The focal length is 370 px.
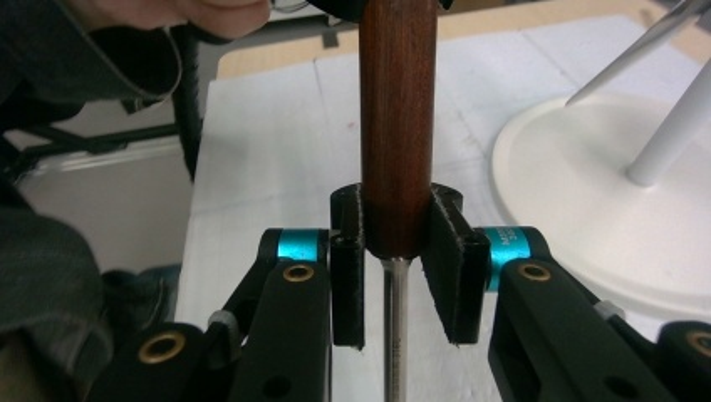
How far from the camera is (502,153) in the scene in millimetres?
293

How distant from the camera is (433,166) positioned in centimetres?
30.5

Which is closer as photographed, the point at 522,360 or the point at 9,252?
the point at 522,360

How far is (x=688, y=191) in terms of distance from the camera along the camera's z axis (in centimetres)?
25.5

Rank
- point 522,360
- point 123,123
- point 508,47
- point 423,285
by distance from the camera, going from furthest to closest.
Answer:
1. point 123,123
2. point 508,47
3. point 423,285
4. point 522,360

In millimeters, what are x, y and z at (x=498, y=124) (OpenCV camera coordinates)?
(131, -69, 332)

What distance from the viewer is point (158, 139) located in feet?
4.548

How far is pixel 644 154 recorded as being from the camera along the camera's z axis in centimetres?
25.1

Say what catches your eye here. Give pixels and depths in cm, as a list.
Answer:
- handle (398, 126): 8.4 cm
- thin metal shaft (398, 335): 9.7 cm

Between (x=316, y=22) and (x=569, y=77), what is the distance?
1.937m

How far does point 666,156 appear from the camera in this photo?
0.239 m

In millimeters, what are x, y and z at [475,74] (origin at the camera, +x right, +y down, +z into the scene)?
(127, -134, 386)

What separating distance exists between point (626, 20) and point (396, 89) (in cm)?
51.6

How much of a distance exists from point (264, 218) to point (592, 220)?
236mm

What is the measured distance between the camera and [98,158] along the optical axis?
1347mm

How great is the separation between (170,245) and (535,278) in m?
1.158

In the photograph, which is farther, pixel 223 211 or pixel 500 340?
pixel 223 211

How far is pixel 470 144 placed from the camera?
31.8 centimetres
